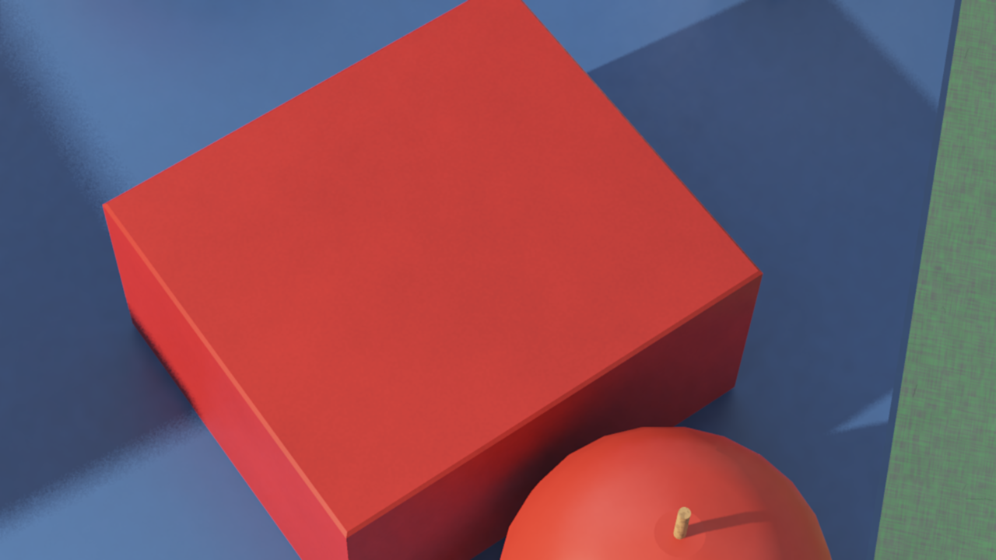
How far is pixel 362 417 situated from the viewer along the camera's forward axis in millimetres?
468

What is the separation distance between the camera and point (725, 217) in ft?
1.84

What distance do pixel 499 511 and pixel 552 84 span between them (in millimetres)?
98

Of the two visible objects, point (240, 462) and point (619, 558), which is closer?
point (619, 558)

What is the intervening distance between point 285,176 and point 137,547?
0.09 metres

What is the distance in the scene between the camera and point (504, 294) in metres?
0.48

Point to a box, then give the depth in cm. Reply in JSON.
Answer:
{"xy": [431, 288], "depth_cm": 48.3}

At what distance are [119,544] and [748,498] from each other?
152 mm

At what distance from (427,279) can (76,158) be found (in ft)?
0.41

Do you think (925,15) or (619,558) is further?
(925,15)

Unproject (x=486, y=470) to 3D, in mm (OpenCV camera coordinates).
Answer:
(-2, 41, 475)

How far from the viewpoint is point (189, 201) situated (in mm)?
493

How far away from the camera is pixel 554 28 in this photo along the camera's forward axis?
1.930 feet

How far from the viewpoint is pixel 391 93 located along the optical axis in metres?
0.51

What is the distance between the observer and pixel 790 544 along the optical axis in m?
0.45

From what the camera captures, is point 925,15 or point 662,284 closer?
point 662,284

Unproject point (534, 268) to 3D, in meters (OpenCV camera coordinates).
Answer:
(0.008, -0.002, 0.486)

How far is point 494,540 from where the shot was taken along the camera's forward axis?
512 millimetres
